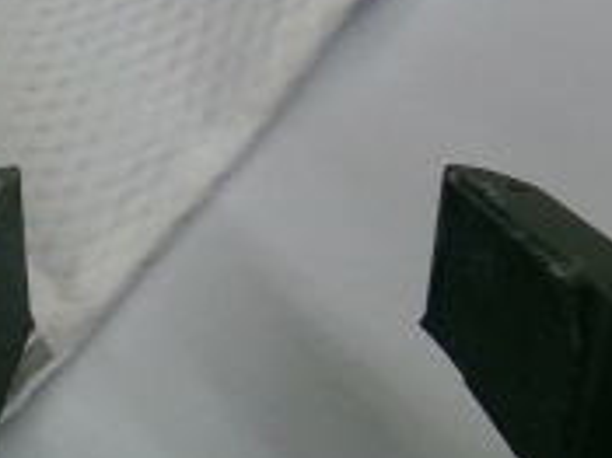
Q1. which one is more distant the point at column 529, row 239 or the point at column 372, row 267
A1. the point at column 372, row 267

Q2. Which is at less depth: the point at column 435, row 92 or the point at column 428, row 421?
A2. the point at column 428, row 421

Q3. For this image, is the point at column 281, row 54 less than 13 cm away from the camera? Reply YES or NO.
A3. NO

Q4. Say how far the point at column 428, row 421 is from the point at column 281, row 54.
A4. 8.6 cm

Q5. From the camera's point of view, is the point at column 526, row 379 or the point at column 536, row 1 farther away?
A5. the point at column 536, row 1

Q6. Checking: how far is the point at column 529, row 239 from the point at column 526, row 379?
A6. 1.5 cm

